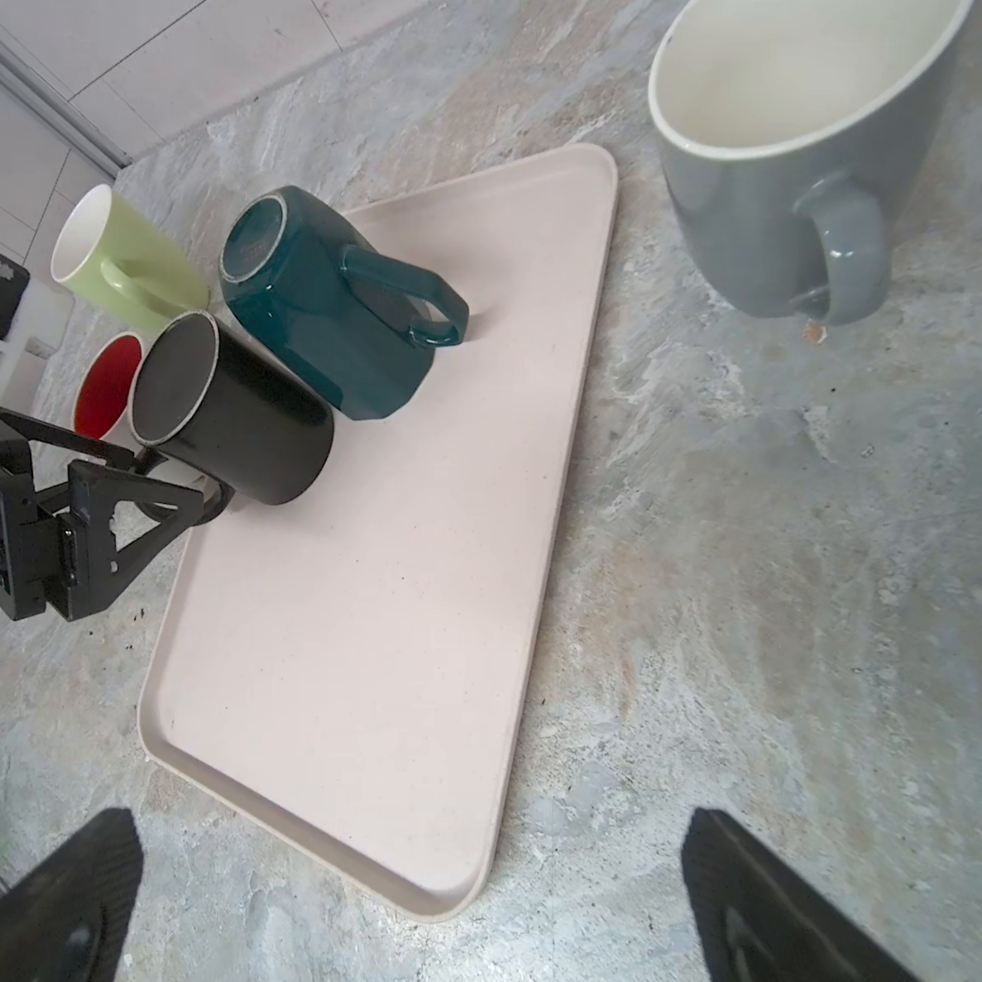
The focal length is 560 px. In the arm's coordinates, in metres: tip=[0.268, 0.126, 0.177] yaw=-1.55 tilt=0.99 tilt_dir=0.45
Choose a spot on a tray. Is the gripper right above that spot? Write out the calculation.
Tray: at (371, 644)
Where the gripper would land: (631, 798)
Error right in the image ≈ -0.131 m
Error up in the image ≈ 0.070 m
Image right, in the arm's axes = (cos(yaw), sin(yaw)) = (cos(-1.55), sin(-1.55)) = (0.021, -1.000)
Image up, in the arm's axes = (-sin(yaw), cos(yaw)) = (1.000, 0.021)
Move = error right · image right + error up · image up = -0.131 · (0.021, -1.000) + 0.070 · (1.000, 0.021) = (0.067, 0.132) m
New position = tip + move = (0.268, 0.126) + (0.067, 0.132) = (0.335, 0.258) m
Length of the move = √(0.067² + 0.132²) = 0.148 m
Lined up (within 0.02 m)? 0.148 ≥ 0.02, so no
